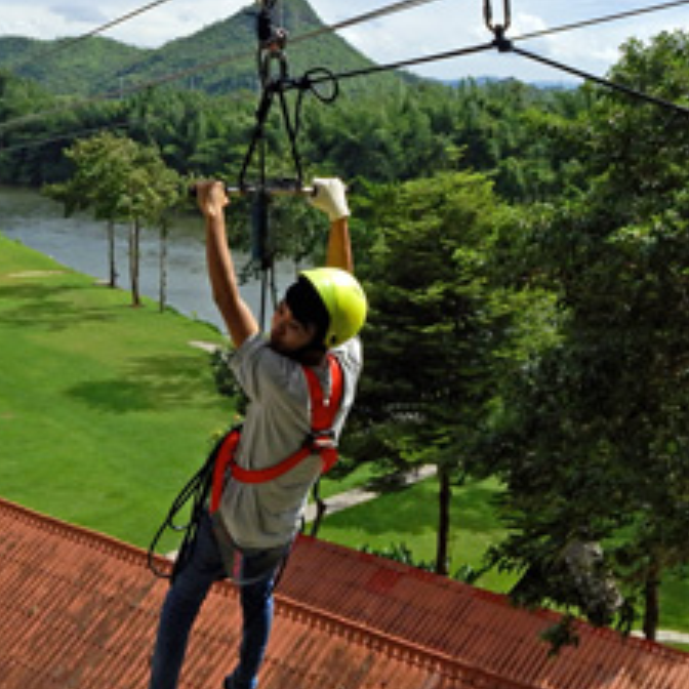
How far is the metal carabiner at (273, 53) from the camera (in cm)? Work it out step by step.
Endpoints: (271, 24), (276, 91)
True size ≈ 38.1 cm
Size in the image = √((276 - 271)² + (91 - 24)²) = 67 px
Focal length ≈ 1140 px
Distance = focal length · true size / size in the image = 1140 · 38.1 / 67 = 648.3 cm
